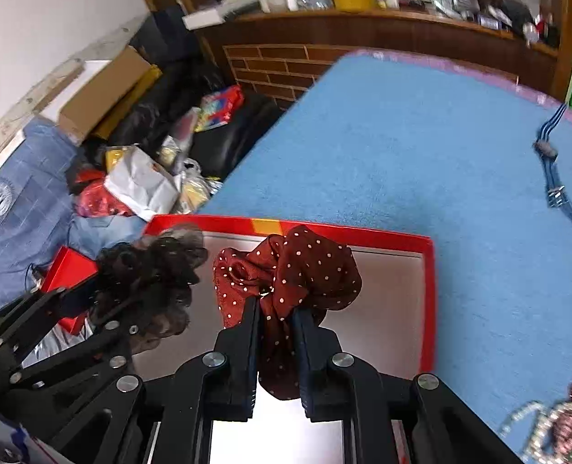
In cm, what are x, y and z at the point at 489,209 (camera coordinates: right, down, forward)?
(21.1, -2.4, 23.2)

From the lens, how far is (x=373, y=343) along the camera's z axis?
0.598 ft

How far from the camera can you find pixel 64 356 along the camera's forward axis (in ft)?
0.28

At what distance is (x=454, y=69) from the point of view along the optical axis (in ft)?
1.32

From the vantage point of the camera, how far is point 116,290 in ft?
0.47

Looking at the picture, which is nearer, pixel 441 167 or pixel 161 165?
pixel 441 167

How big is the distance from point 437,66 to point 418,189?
356 mm

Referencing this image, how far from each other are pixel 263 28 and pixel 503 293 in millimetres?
908

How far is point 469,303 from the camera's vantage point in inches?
7.39

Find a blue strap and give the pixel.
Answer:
(551, 174)

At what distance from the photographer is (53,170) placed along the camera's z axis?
76.2 centimetres

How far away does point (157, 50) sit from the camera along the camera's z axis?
2.837 ft

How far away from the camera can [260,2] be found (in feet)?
2.04

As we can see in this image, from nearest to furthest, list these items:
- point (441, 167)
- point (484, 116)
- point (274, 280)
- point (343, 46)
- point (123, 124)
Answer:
point (274, 280), point (441, 167), point (484, 116), point (343, 46), point (123, 124)

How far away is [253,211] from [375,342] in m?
0.18

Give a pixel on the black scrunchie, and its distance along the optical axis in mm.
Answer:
(155, 270), 154 mm

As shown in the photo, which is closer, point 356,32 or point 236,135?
point 356,32

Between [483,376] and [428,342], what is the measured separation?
6.4cm

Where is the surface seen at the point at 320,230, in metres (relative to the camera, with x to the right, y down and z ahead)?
(0.027, -0.001, 0.217)
